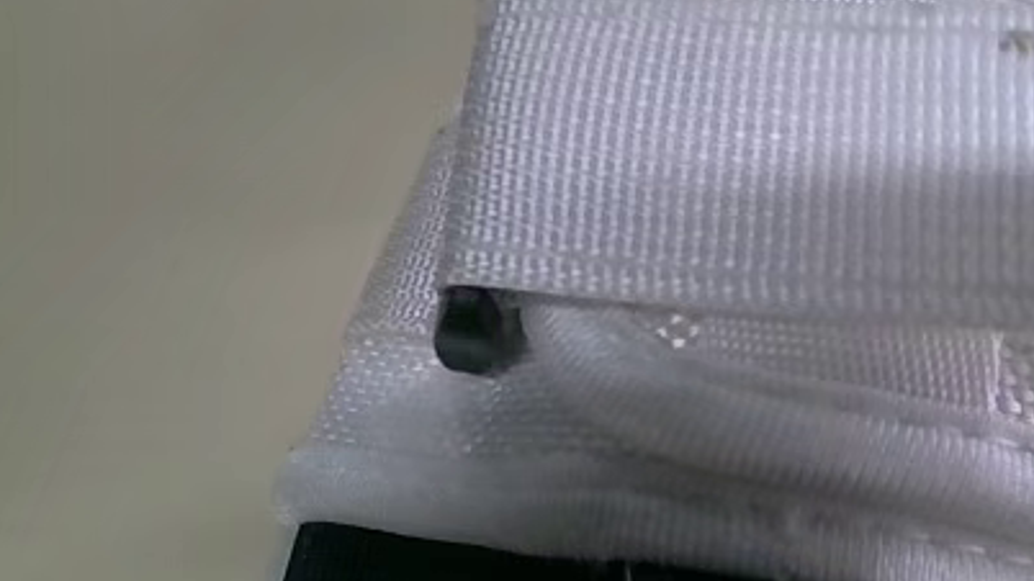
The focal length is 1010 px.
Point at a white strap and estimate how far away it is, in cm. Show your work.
Location: (958, 165)
Endpoints: (949, 324), (968, 6)
Size in pixels = sqrt((968 - 949)**2 + (324 - 6)**2) = 319 px
Real size ~ 2.1 cm
Distance = focal length * real size / size in pixels = 1010 * 2.1 / 319 = 6.6 cm
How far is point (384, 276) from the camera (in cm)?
8.3
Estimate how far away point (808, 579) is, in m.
0.071
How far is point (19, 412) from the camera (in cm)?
14.1
